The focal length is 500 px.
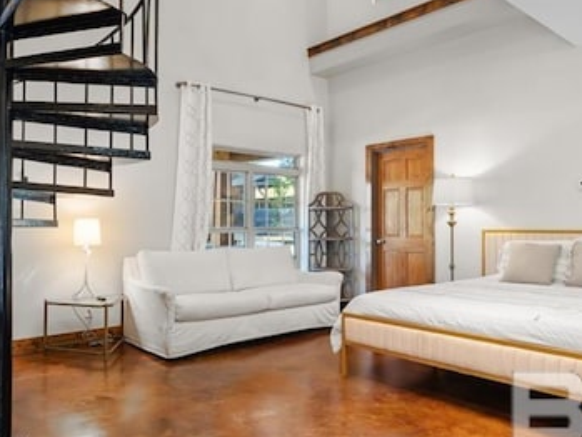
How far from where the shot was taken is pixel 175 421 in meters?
2.82

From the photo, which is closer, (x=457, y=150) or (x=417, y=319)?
(x=417, y=319)

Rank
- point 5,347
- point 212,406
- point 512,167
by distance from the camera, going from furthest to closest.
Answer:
point 512,167 > point 212,406 > point 5,347

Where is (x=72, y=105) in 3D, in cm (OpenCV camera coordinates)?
(-125, -64, 294)

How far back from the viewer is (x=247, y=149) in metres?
6.06

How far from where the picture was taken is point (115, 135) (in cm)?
507

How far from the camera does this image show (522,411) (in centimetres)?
282

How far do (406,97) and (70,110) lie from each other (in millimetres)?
3983

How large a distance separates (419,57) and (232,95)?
7.21 feet

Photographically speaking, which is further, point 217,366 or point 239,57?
point 239,57

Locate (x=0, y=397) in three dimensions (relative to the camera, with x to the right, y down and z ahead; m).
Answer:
(-1.40, 0.87, 2.45)

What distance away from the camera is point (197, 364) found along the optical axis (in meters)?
4.02

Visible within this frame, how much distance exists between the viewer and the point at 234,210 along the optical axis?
612cm

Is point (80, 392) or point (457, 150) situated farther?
point (457, 150)

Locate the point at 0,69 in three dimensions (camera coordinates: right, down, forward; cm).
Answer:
(-144, -74, 257)

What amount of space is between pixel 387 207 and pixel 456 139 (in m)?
1.24

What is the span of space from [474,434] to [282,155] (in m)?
4.46

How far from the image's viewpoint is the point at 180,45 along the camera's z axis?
5502mm

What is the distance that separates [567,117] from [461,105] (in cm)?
113

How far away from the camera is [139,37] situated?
16.7 ft

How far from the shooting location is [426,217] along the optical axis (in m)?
5.63

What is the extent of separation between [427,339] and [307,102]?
4256mm

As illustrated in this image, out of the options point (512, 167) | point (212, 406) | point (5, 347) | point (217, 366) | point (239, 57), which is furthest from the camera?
point (239, 57)
